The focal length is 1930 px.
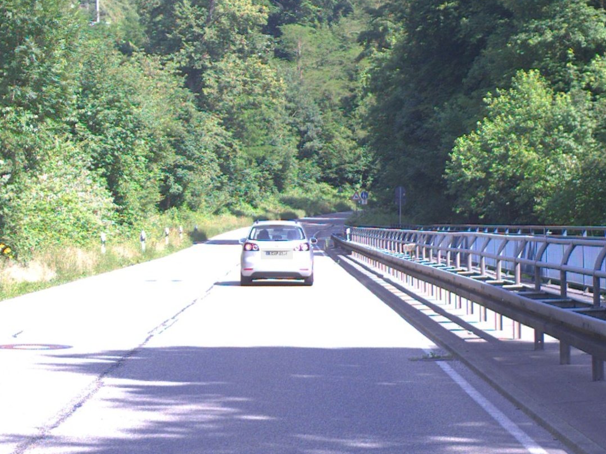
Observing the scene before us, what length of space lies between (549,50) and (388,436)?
2665 inches

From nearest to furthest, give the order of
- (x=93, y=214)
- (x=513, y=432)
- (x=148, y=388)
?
(x=513, y=432), (x=148, y=388), (x=93, y=214)

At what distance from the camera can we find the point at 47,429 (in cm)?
1246

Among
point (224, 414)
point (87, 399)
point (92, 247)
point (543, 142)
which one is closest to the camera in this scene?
point (224, 414)

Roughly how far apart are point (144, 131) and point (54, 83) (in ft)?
110

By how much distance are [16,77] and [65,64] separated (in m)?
1.39

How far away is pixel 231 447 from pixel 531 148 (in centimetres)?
6004

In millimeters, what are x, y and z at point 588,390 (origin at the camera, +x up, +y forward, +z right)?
(-1219, 14490, 2142)

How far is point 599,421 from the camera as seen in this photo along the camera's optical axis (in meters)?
12.5

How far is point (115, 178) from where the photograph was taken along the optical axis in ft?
246

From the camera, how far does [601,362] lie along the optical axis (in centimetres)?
1727

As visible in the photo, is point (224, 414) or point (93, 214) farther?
point (93, 214)

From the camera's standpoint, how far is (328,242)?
4477 cm

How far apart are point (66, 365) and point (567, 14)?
62467 millimetres

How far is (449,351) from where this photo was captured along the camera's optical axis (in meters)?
20.1

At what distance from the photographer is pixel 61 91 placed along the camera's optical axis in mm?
46043

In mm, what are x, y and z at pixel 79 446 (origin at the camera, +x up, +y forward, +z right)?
(-1296, 11404, -1326)

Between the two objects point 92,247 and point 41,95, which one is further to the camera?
point 92,247

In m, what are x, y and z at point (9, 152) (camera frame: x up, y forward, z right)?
(1.73, 44.91, -6.85)

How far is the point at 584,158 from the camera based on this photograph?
64367 millimetres

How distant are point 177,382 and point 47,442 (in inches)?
176

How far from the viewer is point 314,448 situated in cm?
1148

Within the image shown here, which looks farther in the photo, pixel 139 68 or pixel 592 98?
pixel 139 68
